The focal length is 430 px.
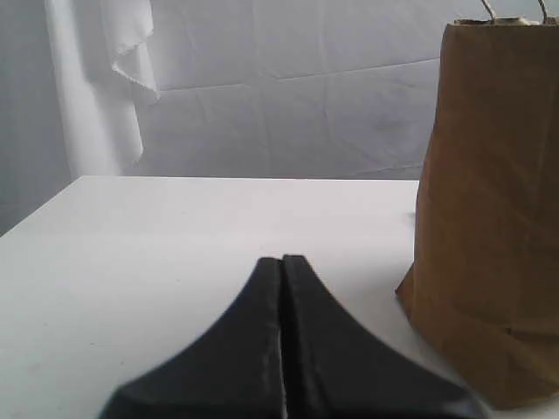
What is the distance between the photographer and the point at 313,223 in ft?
1.802

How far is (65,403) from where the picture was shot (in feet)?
1.081

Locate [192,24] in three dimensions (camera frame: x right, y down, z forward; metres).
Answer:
(-0.167, -0.323, 0.845)

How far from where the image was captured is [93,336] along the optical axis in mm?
390

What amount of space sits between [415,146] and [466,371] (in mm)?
696

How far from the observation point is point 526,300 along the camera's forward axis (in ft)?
0.922

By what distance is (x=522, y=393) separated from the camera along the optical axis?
306 millimetres

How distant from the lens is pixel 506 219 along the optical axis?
26.9 cm

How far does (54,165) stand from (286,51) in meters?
0.541

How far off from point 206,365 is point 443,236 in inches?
10.87

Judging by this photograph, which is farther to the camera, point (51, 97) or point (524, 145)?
point (51, 97)

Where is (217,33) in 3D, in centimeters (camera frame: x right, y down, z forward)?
(-11.9, -31.0, 85.5)

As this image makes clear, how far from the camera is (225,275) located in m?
0.460

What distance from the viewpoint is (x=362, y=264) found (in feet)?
1.541

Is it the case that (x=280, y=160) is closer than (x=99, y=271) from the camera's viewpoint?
No

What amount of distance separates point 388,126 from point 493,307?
68.6 cm

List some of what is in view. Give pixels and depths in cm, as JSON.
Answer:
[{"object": "brown paper bag", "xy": [489, 219], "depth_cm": 27.6}]

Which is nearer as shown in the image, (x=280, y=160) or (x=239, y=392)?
(x=239, y=392)
